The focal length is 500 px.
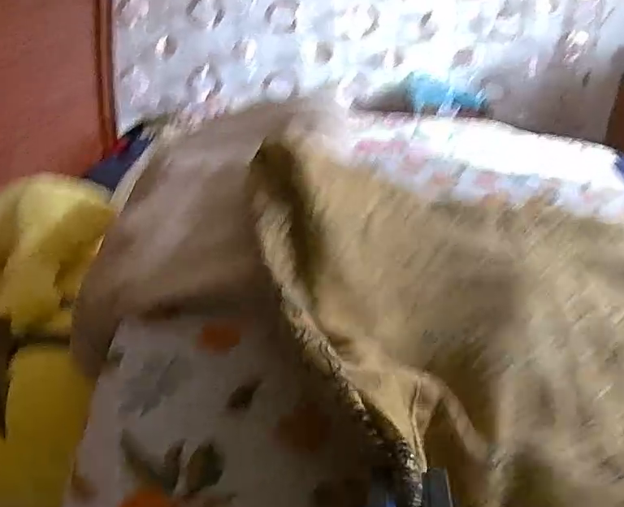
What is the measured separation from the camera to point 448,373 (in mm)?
192

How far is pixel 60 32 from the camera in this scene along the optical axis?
835 millimetres

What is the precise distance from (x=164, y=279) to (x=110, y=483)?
0.339 feet

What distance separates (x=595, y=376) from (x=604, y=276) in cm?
10.6

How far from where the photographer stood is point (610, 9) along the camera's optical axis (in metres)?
1.75

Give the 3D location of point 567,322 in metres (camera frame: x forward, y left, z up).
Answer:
(0.225, -0.126, -0.031)

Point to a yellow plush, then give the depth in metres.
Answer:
(9,402), 0.289 metres

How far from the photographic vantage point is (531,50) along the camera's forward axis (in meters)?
1.88

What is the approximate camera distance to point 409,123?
1.40 meters

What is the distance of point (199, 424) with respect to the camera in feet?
0.57

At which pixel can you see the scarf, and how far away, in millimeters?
(586, 345), 211 millimeters

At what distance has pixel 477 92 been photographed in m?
1.99

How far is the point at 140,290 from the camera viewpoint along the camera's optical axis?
23.0cm

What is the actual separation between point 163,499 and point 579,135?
2.38m

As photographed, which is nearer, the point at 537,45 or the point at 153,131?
the point at 153,131

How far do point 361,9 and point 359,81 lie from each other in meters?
0.31

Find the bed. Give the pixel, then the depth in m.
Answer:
(196,435), 0.169 m

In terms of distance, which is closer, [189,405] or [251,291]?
[189,405]

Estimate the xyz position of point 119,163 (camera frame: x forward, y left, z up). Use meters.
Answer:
(1.056, 0.429, 0.214)
